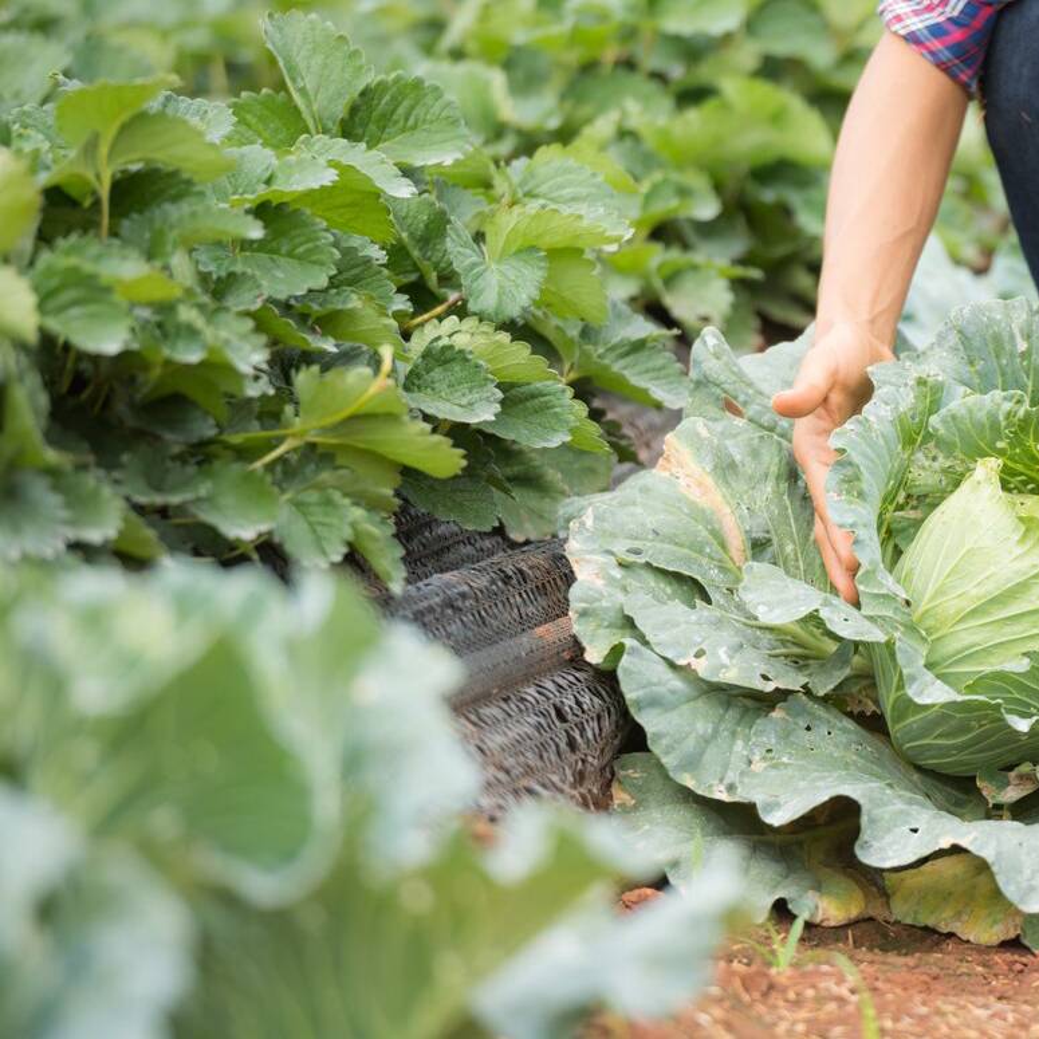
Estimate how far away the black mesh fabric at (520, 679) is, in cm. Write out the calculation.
Opposite edges: (414, 510), (528, 800)
True size ≈ 19.0 cm
Size in pixels = √((528 - 414)² + (800 - 510)²) = 312 px
Focal length ≈ 3730 px
Distance = focal length · true size / size in pixels = 3730 · 19.0 / 312 = 227.1 cm
